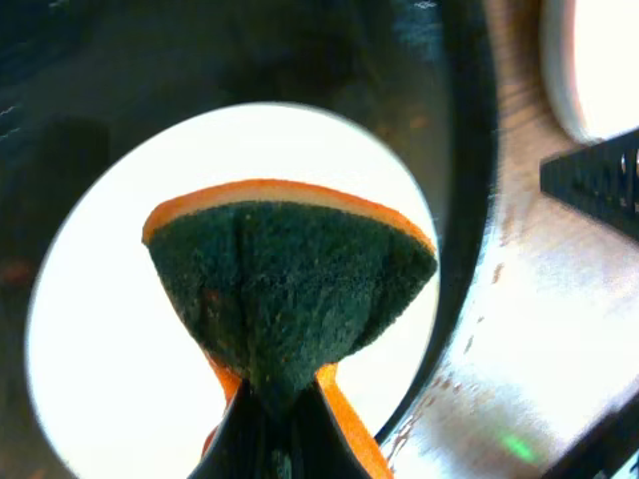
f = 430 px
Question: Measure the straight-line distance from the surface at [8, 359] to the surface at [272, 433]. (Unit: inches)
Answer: I get 5.5 inches.

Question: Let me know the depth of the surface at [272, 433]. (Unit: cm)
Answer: Depth: 7.5 centimeters.

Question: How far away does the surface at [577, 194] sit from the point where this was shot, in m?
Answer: Somewhere near 0.181 meters.

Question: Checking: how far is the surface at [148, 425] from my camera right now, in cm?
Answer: Looks like 18.0 centimeters.

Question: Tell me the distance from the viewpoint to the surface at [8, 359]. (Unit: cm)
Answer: It's about 15.6 centimeters away.

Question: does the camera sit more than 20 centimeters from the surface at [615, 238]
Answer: Yep

